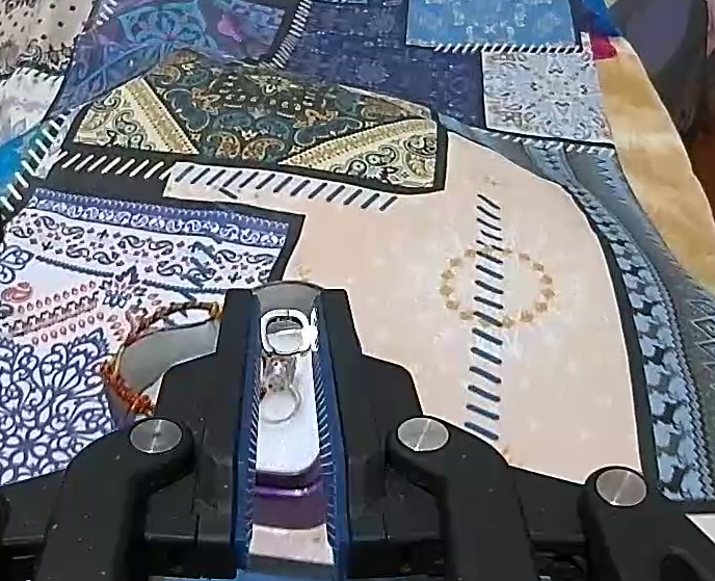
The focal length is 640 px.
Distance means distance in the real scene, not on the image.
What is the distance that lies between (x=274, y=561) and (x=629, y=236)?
0.918 feet

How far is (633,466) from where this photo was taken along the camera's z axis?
225mm

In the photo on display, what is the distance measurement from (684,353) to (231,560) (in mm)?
259

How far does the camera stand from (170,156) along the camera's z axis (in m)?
0.376

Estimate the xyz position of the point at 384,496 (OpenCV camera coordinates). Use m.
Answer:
(0.004, 0.026, 0.079)

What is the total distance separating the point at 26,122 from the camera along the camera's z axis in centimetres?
51.1

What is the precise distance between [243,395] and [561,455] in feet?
0.574

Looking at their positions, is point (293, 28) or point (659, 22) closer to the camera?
point (293, 28)

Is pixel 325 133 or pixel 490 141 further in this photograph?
pixel 490 141

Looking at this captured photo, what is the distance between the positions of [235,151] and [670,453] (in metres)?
0.291

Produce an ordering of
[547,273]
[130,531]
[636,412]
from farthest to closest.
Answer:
[547,273] → [636,412] → [130,531]

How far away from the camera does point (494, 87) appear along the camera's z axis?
608 millimetres

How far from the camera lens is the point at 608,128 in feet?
1.860

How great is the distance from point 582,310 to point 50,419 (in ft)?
0.798

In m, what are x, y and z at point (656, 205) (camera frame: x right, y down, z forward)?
(0.256, -0.061, 0.503)

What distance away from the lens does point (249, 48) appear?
602 mm

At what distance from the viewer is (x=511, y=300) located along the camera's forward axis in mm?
292

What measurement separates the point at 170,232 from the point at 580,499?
30.5 centimetres

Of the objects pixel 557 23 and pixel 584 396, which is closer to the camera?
pixel 584 396

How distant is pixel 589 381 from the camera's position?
0.256m

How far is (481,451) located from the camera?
83 mm

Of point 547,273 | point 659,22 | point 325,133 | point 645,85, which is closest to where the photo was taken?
point 547,273

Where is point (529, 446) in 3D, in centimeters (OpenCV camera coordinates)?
(6.6, 6.1, 23.6)
